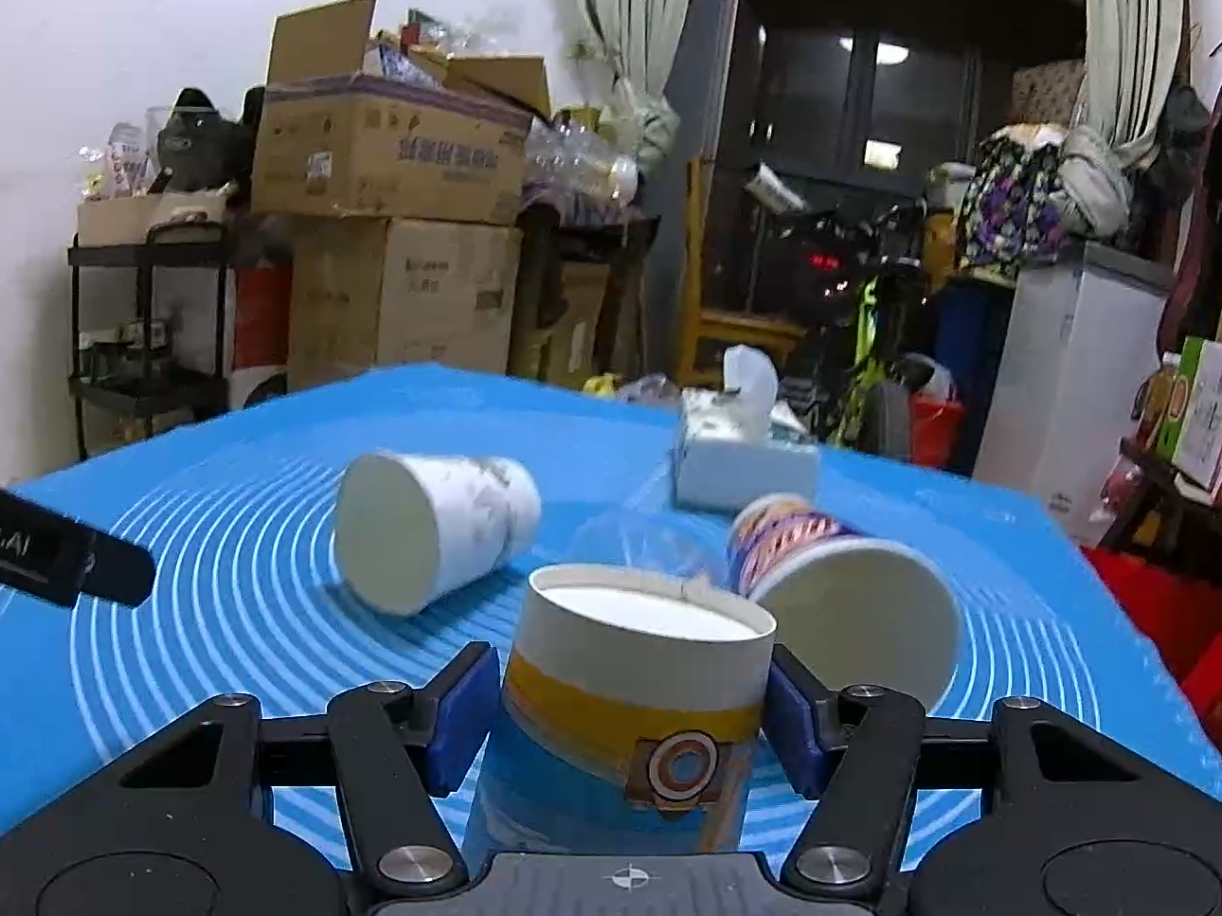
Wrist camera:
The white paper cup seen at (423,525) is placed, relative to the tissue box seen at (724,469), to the left in this shot.
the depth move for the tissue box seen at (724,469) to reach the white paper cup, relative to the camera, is closer
